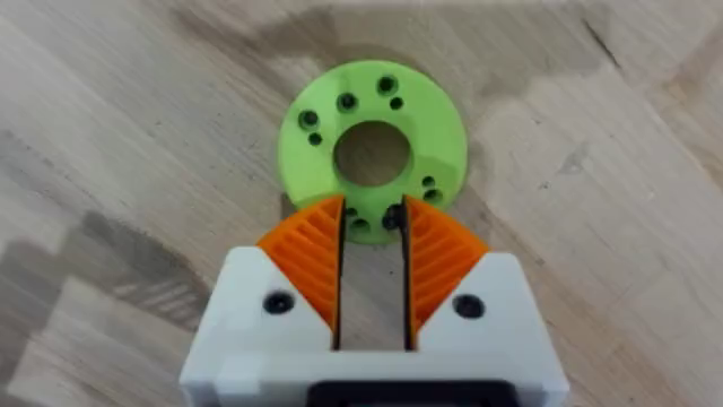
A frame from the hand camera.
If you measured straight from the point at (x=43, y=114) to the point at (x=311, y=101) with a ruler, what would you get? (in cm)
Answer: They're about 13.5 cm apart.
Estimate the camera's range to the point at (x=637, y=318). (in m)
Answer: Depth: 0.248 m.
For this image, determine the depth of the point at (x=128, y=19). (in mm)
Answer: 189 mm or so.
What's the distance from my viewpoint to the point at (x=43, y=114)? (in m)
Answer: Depth: 0.202 m.
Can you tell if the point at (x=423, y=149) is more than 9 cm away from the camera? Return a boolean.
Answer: true
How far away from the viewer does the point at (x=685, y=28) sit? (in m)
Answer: 0.196 m or so.
